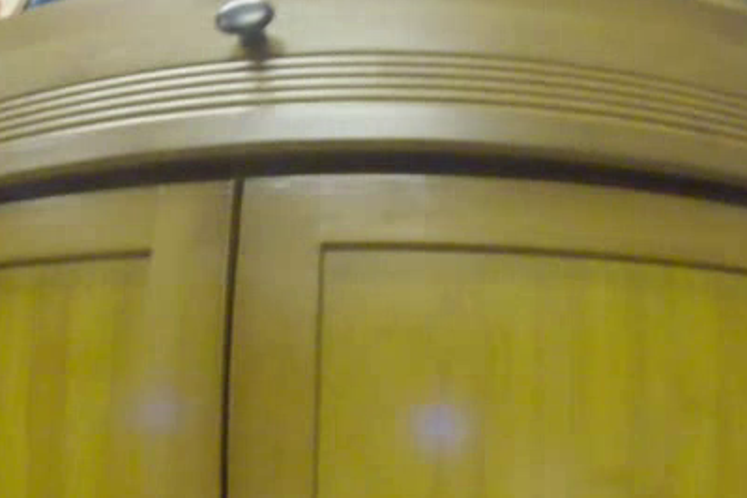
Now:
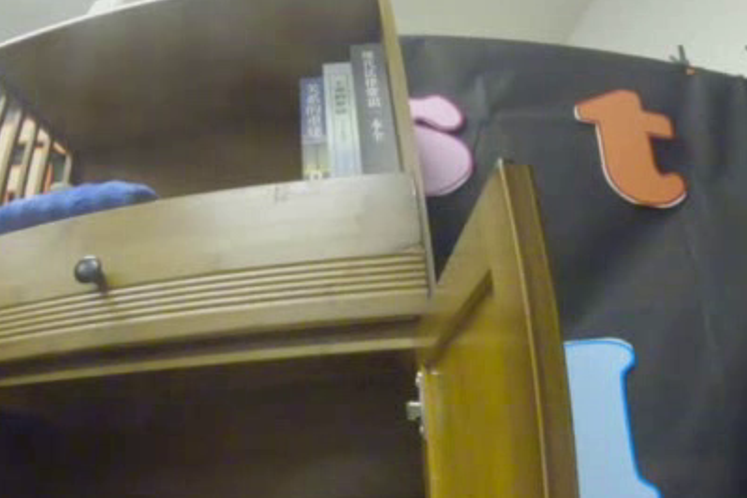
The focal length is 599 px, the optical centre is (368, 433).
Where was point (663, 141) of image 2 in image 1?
out of view
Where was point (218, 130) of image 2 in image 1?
out of view
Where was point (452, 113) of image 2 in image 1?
hidden
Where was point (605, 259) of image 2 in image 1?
out of view
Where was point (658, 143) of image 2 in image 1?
out of view
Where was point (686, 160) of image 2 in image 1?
out of view
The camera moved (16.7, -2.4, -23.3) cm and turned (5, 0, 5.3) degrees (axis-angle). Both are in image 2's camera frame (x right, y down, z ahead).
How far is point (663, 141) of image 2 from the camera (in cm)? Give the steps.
Same point in image 1: out of view, so can't triangulate
Depth: about 87.2 cm
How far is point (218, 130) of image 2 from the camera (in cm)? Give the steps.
Same point in image 1: out of view, so can't triangulate
Depth: about 87.8 cm
